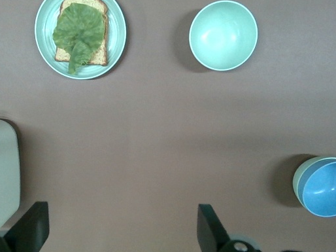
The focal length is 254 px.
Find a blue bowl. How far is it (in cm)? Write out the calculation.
Location: (327, 188)
Endpoints: (319, 156), (319, 216)
Apparent size = 216 - 156 = 60 px
Real size ~ 13.0 cm
Distance from the camera = focal length * real size / apparent size = 254 * 13.0 / 60 = 55.0 cm
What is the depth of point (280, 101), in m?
0.573
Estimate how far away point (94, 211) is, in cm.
64.7
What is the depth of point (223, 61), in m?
0.540
